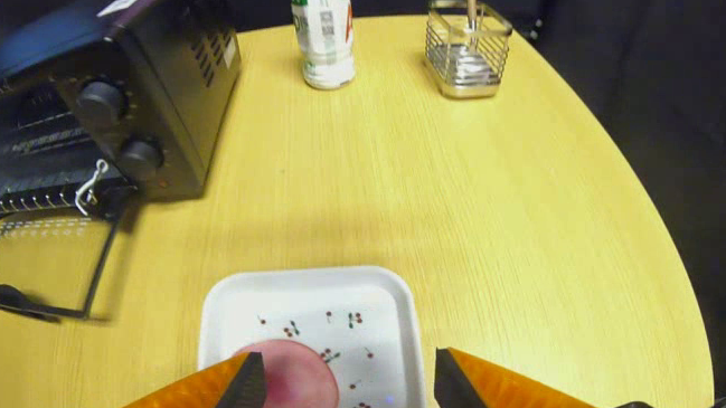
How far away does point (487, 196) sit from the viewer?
1.030ft

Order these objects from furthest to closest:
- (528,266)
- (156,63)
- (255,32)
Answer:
(255,32) → (528,266) → (156,63)

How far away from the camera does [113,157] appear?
250mm

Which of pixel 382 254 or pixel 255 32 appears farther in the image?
pixel 255 32

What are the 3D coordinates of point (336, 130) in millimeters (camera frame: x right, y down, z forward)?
(-27, -87, 370)

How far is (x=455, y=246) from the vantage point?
0.284 m

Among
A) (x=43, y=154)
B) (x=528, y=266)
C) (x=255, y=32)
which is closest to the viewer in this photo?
(x=528, y=266)

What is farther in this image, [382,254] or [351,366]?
[382,254]

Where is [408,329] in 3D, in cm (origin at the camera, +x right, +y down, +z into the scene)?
(3.2, 9.9, 23.9)

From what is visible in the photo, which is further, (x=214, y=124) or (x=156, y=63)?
(x=214, y=124)

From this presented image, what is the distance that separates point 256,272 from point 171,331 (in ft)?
0.298

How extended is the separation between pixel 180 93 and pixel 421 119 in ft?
0.787

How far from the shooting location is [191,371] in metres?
0.224

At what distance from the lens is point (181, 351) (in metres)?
0.233

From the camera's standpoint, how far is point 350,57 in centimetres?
40.0

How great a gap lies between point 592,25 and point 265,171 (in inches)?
31.28

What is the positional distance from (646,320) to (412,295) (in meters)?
0.215

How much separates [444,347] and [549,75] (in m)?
0.432

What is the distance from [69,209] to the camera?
31.4 cm

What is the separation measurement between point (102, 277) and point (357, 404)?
0.255m

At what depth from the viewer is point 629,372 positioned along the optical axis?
20.6 centimetres

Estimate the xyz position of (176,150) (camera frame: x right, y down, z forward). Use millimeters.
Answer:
(-150, -50, 265)

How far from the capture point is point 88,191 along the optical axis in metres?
0.269
